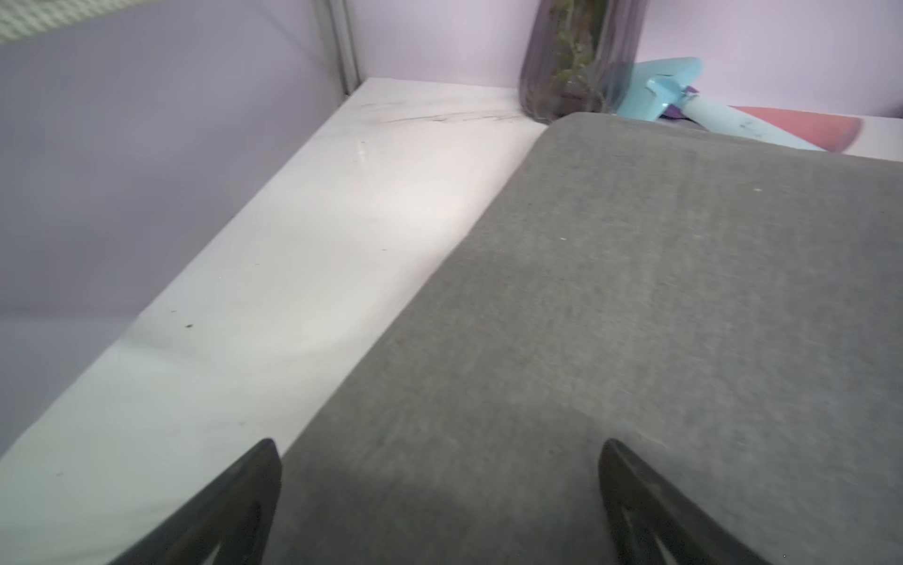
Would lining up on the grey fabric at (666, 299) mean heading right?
Yes
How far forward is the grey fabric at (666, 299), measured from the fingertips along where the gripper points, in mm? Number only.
55
